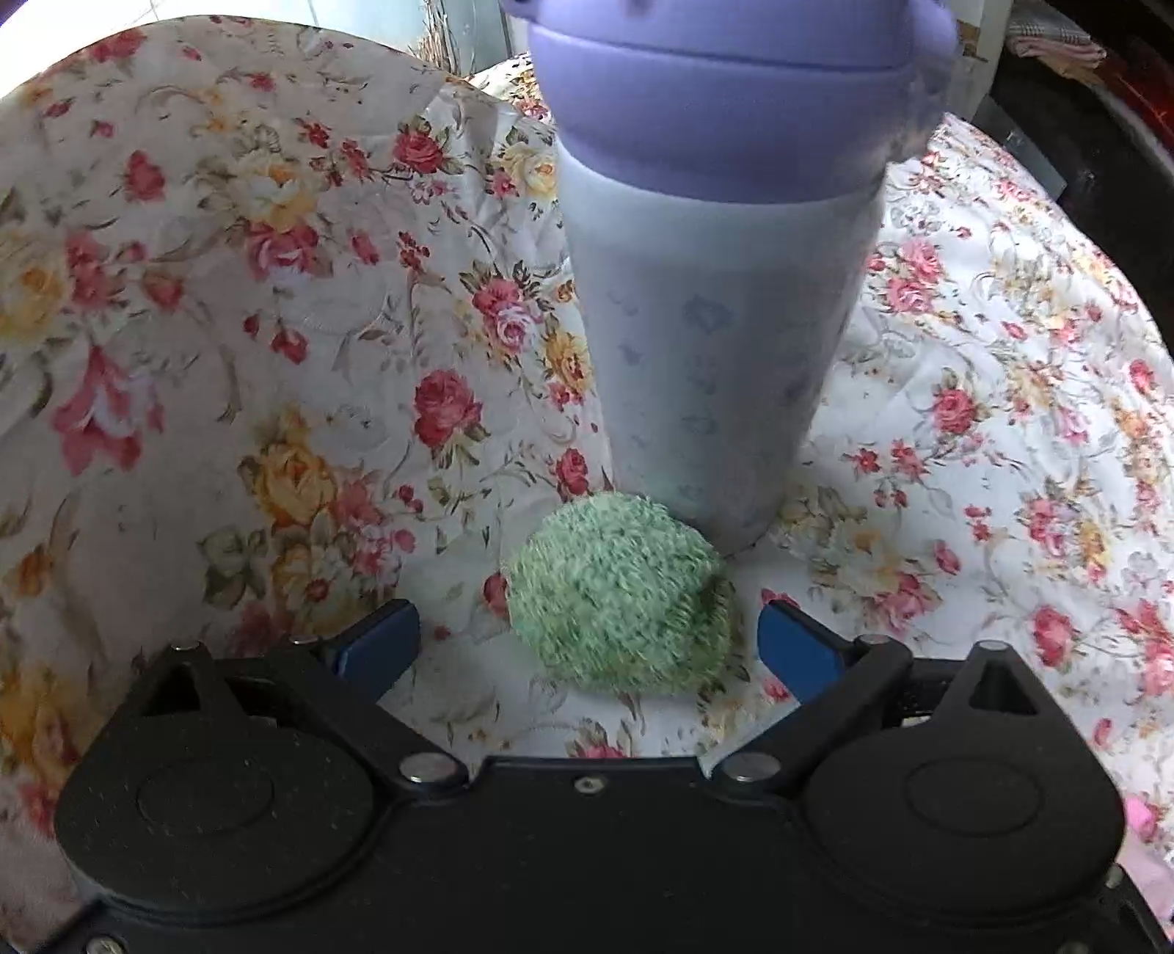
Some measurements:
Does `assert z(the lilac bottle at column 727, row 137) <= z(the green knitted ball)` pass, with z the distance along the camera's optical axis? yes
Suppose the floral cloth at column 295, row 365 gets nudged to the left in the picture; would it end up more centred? no
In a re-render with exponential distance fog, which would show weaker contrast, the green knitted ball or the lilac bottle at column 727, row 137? the green knitted ball
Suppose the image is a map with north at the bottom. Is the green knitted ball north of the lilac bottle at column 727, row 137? yes
